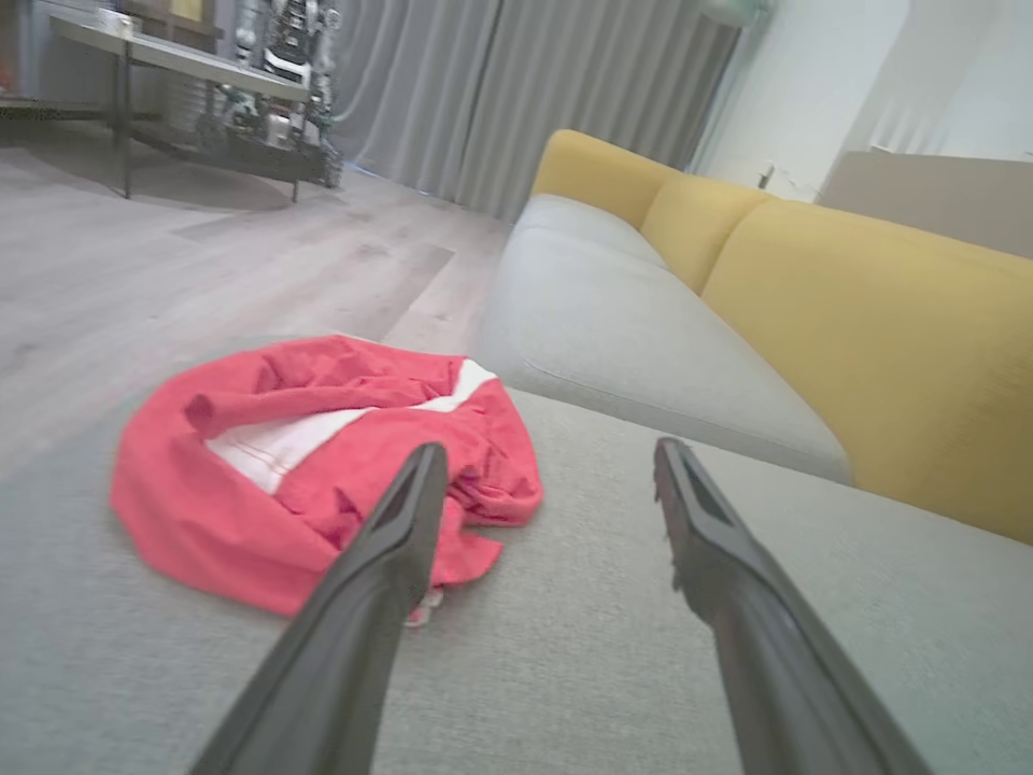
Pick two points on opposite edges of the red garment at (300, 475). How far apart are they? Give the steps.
Real size ~ 23.2 cm
Opposite edges: (117, 511), (526, 433)
Size in pixels = sqrt((526 - 117)**2 + (511 - 433)**2) = 416 px
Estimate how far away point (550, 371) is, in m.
0.674
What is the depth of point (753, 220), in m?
1.483
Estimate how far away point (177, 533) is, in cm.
22.2
